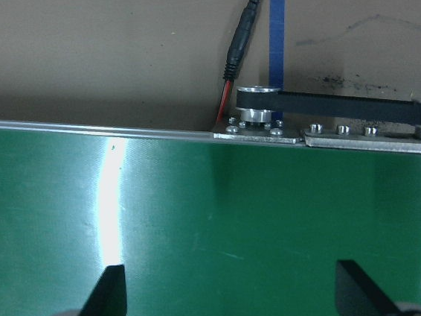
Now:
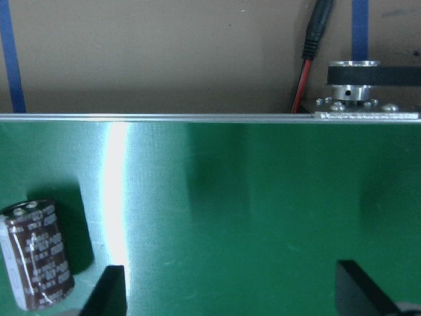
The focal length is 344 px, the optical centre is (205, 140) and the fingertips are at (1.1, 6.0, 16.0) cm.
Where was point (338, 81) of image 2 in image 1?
[243, 105]
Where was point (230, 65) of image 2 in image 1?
[162, 81]
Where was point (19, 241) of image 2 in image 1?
out of view
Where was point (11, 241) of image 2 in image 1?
out of view
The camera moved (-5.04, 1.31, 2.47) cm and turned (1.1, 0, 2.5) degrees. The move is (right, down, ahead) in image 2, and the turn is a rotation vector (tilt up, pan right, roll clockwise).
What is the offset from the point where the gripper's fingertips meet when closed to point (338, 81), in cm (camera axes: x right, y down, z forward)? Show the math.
Same point in image 1: (243, 105)
Lens distortion: small
Without the rotation = (243, 105) rotated by (-1.1, 0, -2.5) degrees = (242, 110)
Disparity in x = 242 − 338 = -96 px
Pixels from centre = 242 − 205 = 37 px
Depth = (focal length × move right − pixels from centre × move ahead) / disparity = (344 × (-5.04) − 37 × 2.47) / (-96) = (-1733.76 − 91.39) / (-96) = -1825.15 / (-96) = 19.0 cm
Right of the camera = (x − centre x) × depth / focal length = (338 − 205) × 19.0 / 344 = 7.3 cm
Down from the camera = (y − centre y) × depth / focal length = (81 − 140) × 19.0 / 344 = -3.3 cm
From the fingertips = (right, down, depth) − fingertips = (7.3, -3.3, 19.0) − (1.1, 6.0, 16.0) = (6.2, -9.3, 3.0) cm
Would closing now pinch that exact spot? no
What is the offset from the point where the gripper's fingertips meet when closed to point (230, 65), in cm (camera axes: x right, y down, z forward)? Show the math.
Same point in image 1: (162, 81)
Lens distortion: small
Without the rotation = (162, 81) rotated by (-1.1, 0, -2.5) degrees = (160, 90)
Disparity in x = 160 − 230 = -70 px
Pixels from centre = 160 − 205 = -45 px
Depth = (focal length × move right − pixels from centre × move ahead) / disparity = (344 × (-5.04) − (-45) × 2.47) / (-70) = (-1733.76 − (-111.15)) / (-70) = -1622.61 / (-70) = 23.2 cm
Right of the camera = (x − centre x) × depth / focal length = (230 − 205) × 23.2 / 344 = 1.7 cm
Down from the camera = (y − centre y) × depth / focal length = (65 − 140) × 23.2 / 344 = -5.1 cm
From the fingertips = (right, down, depth) − fingertips = (1.7, -5.1, 23.2) − (1.1, 6.0, 16.0) = (0.6, -11.1, 7.2) cm
Would closing now pinch that exact spot? no
